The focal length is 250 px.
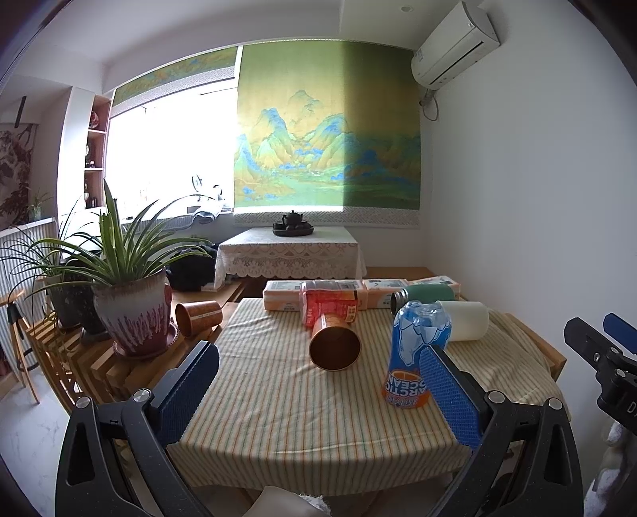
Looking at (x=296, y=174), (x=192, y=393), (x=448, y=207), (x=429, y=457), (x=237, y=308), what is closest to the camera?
(x=192, y=393)

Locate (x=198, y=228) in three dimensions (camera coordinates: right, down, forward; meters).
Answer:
(-1.005, -0.356, 1.836)

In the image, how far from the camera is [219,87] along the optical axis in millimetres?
2011

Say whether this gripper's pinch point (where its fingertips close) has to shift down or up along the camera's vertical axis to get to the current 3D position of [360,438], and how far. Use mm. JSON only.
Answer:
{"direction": "down", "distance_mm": 149}

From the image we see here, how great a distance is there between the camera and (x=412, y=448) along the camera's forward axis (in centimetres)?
19.9

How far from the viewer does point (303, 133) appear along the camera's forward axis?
1.648 meters

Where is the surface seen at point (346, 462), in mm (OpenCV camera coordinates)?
(26, 195, 193)

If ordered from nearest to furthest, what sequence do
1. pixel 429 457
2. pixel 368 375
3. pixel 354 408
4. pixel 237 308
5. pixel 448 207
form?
pixel 429 457
pixel 354 408
pixel 368 375
pixel 237 308
pixel 448 207

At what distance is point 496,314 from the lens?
1.618ft

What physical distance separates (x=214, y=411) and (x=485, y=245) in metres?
1.427

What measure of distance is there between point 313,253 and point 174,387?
1146 millimetres

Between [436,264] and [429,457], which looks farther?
[436,264]

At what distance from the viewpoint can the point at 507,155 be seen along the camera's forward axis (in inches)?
33.64

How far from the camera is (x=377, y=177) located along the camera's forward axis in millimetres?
1757

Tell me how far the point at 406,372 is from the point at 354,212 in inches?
66.79

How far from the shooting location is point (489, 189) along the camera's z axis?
1.063 meters

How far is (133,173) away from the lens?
2.256m

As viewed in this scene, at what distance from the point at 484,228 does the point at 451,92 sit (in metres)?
1.019

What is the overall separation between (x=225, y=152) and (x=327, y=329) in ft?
8.496

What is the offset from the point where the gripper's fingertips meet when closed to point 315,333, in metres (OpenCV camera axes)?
(-0.006, 0.051, 0.203)

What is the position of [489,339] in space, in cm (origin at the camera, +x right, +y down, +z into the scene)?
(32.4, 13.2, 37.5)

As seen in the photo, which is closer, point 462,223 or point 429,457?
point 429,457

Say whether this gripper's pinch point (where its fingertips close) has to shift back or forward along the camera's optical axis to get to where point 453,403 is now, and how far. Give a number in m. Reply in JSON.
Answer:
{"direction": "back", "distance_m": 0.059}

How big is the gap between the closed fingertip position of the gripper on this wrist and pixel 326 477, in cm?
19.4

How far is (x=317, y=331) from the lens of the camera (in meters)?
0.338

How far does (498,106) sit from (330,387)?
146.6cm
